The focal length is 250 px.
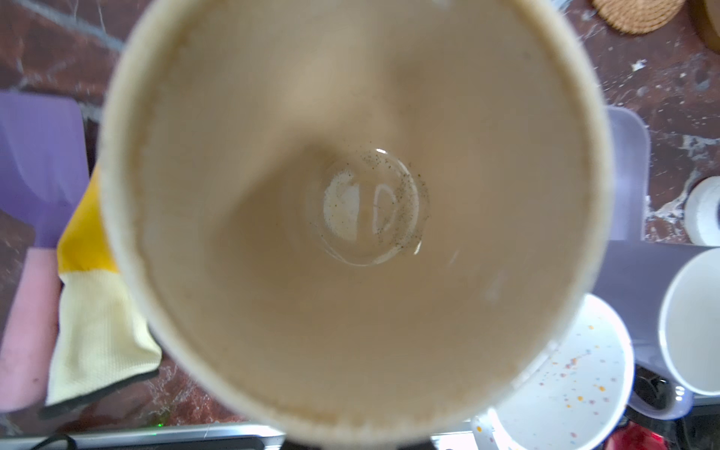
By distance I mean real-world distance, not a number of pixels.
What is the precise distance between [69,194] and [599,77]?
0.46 m

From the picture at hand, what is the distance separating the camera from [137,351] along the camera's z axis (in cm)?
17.9

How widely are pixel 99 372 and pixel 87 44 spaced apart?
224mm

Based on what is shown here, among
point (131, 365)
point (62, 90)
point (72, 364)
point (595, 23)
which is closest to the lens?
point (72, 364)

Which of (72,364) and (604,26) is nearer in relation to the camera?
(72,364)

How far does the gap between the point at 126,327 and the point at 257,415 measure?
20.5 cm

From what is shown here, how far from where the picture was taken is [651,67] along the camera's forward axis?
0.25m

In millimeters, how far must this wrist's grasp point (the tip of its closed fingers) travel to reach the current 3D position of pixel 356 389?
48

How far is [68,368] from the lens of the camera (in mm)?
149

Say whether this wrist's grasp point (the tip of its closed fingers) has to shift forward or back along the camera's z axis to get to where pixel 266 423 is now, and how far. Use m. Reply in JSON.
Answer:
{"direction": "back", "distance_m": 0.051}

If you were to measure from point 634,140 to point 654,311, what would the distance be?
168mm

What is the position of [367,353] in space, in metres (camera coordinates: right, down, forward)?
(0.002, 0.029, 0.060)

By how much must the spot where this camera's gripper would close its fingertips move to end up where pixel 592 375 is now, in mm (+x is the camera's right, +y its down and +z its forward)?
(146, 37, 64)

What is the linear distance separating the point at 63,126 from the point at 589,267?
28.6 centimetres

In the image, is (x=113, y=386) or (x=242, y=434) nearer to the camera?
(x=113, y=386)

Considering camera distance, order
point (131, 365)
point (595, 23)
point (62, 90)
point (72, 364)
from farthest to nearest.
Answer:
point (595, 23)
point (62, 90)
point (131, 365)
point (72, 364)

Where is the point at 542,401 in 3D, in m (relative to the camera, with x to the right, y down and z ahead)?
(0.124, 0.112, 0.171)

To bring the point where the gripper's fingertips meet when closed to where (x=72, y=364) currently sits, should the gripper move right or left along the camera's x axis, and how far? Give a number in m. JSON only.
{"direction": "left", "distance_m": 0.170}

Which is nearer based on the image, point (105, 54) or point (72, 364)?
point (72, 364)

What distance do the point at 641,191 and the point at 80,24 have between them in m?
0.49

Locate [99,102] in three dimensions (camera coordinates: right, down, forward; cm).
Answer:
(-20.2, -8.9, 19.7)

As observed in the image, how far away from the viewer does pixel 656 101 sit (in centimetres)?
25.0

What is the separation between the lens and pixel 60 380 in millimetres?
146

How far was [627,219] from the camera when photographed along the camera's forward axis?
0.801ft

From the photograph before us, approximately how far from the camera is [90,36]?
194mm

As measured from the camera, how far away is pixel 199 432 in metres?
0.21

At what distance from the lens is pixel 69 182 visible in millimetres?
181
